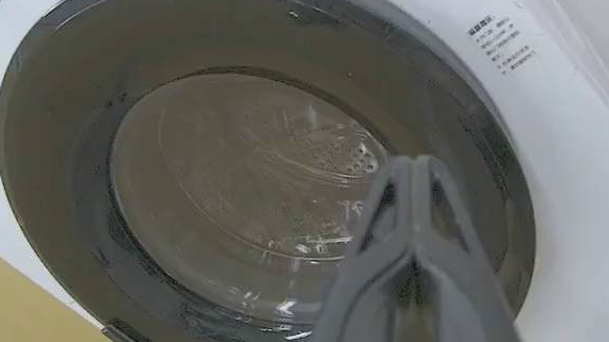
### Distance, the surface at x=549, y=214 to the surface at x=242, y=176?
29.7 centimetres

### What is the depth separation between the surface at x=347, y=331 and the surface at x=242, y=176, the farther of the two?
46.9 centimetres

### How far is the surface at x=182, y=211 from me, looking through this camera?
58.1 centimetres

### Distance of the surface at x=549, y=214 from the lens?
43.5 centimetres

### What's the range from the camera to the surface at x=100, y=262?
59.0 centimetres

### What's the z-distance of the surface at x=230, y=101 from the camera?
47.9 centimetres

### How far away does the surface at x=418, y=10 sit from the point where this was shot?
36.7 centimetres

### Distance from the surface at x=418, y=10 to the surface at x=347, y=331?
33.3 centimetres

